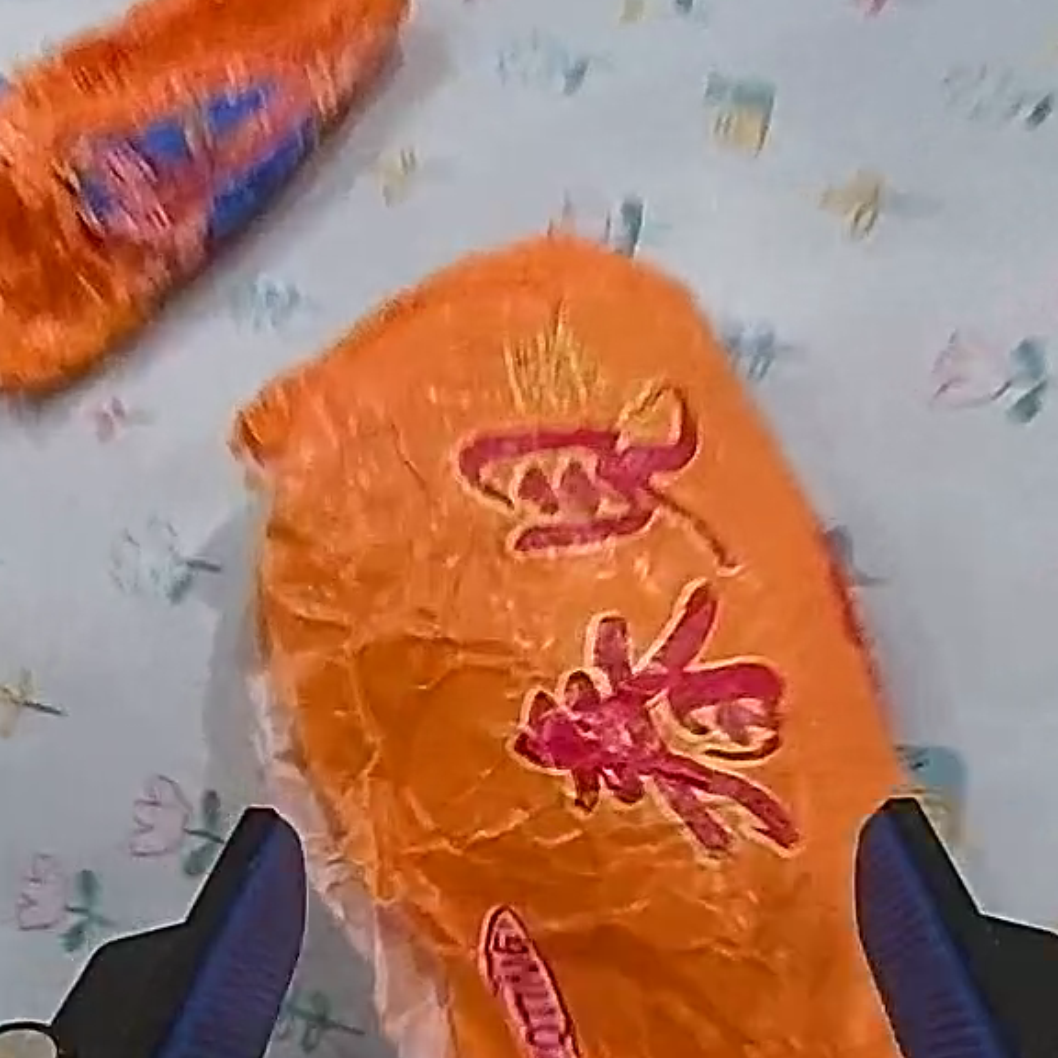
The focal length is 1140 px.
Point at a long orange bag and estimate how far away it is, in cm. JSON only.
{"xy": [568, 662], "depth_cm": 14.1}
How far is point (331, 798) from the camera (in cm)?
14.4
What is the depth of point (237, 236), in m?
0.235
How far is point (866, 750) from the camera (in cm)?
14.6
